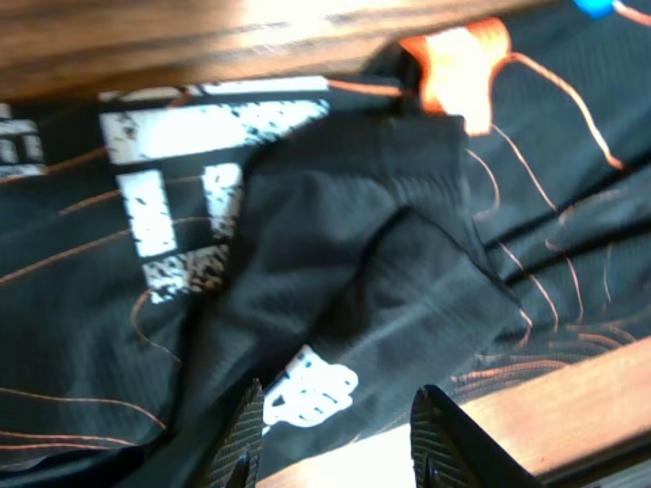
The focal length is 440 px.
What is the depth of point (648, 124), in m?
0.147
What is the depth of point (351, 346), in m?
0.124
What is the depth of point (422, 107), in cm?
11.6
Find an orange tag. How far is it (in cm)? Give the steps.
Location: (461, 54)
Endpoints: (452, 29), (477, 133)
Span in pixels = sqrt((477 - 452)^2 + (133 - 29)^2) = 107 px
True span ≈ 2.8 cm
Distance from the camera = focal length * true span / span in pixels = 440 * 2.8 / 107 = 11.5 cm
